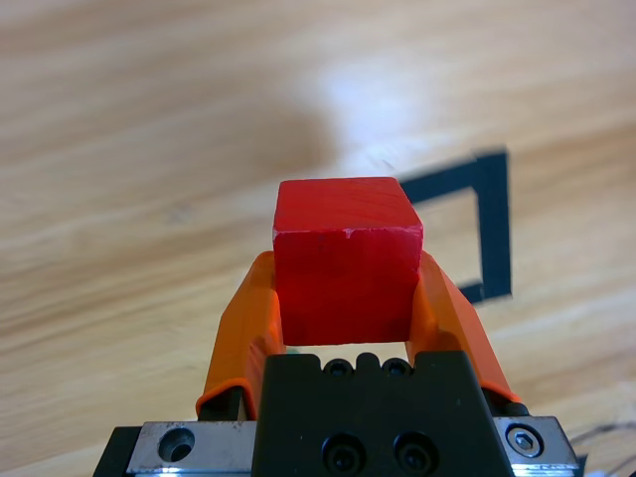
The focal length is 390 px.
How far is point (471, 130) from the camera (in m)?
0.20
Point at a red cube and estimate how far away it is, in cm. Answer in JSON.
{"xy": [348, 234], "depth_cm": 10.8}
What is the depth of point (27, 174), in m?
0.19
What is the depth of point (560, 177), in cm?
22.2
